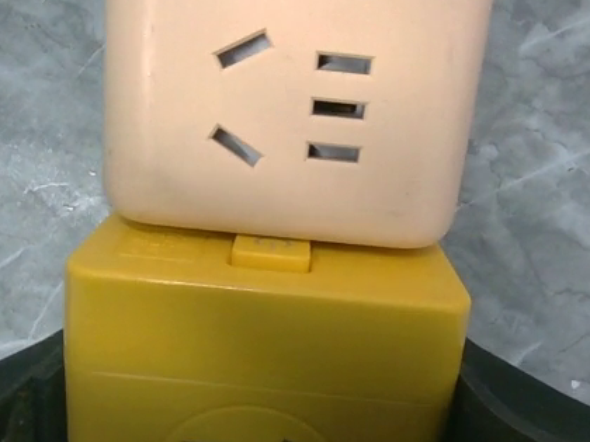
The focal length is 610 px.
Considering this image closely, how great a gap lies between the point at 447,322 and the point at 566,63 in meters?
0.088

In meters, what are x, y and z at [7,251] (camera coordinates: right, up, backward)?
(-0.072, -0.008, -0.150)

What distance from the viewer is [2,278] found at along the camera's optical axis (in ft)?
0.497

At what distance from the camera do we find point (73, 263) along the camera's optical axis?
0.280 feet

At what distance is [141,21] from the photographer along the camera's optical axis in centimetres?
8.4

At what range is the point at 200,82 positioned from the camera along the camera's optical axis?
8.6 centimetres

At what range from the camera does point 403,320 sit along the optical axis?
0.283ft

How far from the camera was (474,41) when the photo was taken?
8.7 centimetres

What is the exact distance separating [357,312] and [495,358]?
31 millimetres

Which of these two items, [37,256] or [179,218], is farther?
[37,256]

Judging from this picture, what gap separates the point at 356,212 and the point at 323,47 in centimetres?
2.4

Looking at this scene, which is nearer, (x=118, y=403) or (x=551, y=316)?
(x=118, y=403)

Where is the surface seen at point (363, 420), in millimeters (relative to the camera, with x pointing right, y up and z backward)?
(10, -30, -90)

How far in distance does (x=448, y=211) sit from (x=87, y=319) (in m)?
0.056

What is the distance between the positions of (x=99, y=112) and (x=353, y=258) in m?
0.081

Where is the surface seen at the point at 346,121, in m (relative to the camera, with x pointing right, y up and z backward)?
(0.007, 0.014, -0.087)

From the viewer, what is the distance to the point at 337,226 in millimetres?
91

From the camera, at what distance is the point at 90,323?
3.38 inches

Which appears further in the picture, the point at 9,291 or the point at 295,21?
the point at 9,291

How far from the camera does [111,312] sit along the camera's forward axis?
0.085 m

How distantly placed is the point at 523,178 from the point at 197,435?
10.0 centimetres
